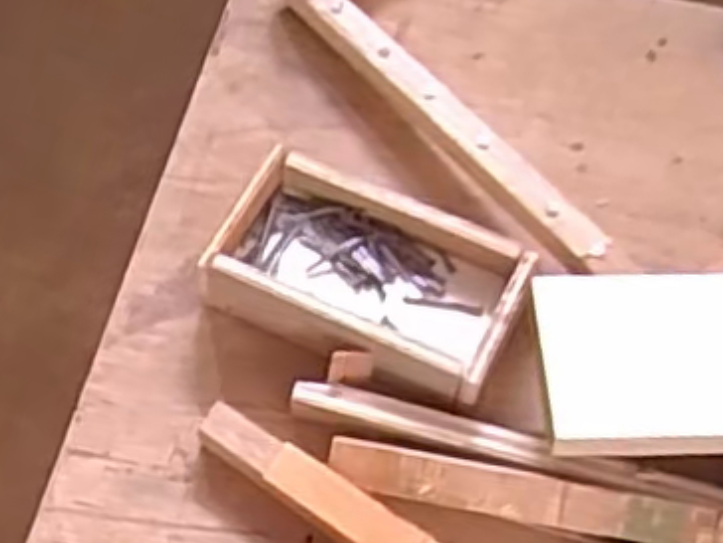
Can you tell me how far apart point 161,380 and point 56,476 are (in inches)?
2.54

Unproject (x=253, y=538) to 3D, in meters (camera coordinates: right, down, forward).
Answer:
(-0.048, 0.118, 0.517)

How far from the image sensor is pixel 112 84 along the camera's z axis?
5.067 feet

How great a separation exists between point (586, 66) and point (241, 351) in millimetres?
262

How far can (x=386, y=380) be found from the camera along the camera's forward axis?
0.534 meters

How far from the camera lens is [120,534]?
514 mm

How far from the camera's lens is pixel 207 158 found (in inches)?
24.49

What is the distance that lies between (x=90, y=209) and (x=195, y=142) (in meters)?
0.834

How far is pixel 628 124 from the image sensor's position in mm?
641

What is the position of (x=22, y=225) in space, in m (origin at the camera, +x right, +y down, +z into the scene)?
(-0.406, -0.055, 1.408)

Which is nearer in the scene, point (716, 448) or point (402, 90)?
point (716, 448)

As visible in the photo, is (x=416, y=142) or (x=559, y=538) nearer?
(x=559, y=538)

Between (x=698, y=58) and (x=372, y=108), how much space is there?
0.638 feet

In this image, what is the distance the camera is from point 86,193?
1440 mm

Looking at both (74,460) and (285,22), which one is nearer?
(74,460)

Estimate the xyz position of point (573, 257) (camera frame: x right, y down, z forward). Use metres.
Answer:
(0.101, -0.007, 0.558)

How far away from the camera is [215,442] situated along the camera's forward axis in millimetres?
522

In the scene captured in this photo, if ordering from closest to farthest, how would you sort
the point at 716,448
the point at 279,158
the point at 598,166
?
the point at 716,448, the point at 279,158, the point at 598,166

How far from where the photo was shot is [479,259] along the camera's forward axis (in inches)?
22.15

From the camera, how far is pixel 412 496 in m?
0.515

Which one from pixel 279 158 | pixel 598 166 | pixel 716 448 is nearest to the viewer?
pixel 716 448

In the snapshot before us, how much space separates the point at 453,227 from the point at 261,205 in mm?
94
